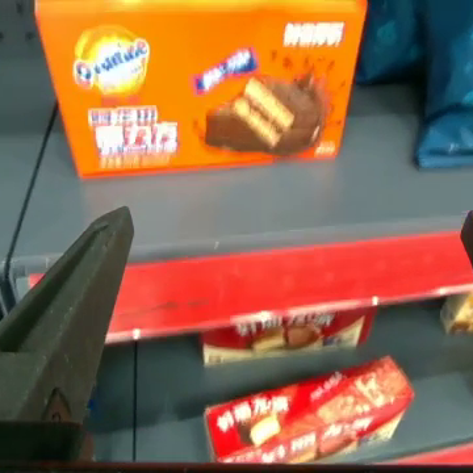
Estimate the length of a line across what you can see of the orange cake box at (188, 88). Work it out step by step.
Real span ~ 17.9 cm
Endpoints: (55, 88), (350, 88)
Span in the image = 350 - 55 = 295 px
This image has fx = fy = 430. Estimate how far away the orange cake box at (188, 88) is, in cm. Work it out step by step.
Depth = focal length * real span / span in the image = 430 * 17.9 / 295 = 26.1 cm
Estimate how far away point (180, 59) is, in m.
0.240
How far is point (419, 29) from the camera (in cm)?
37.6
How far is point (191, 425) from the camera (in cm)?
56.6
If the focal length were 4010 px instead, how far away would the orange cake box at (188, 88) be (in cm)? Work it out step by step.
Depth = focal length * real span / span in the image = 4010 * 17.9 / 295 = 243.3 cm
